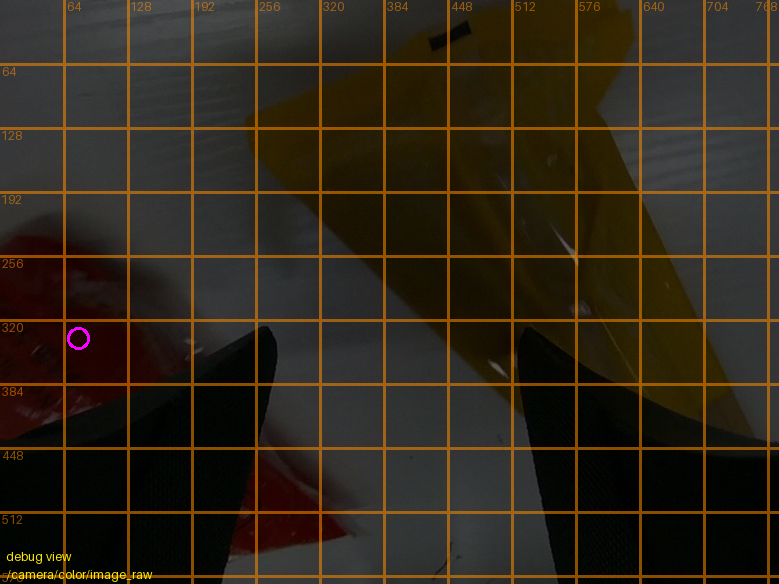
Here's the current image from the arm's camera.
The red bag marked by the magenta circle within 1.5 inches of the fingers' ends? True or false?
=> false
